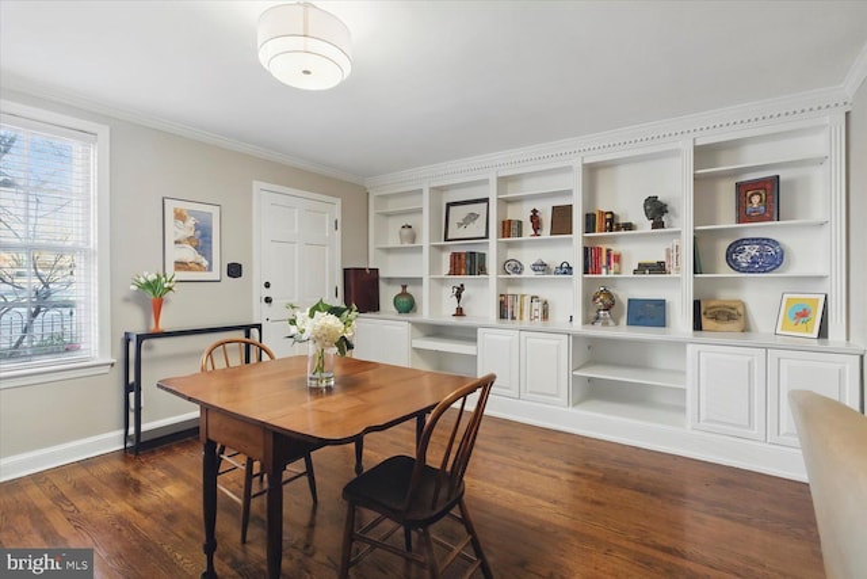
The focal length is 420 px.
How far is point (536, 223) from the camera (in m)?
4.016
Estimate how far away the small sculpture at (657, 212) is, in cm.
338.9
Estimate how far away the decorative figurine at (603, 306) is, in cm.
360.7
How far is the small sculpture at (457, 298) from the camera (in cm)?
446.9
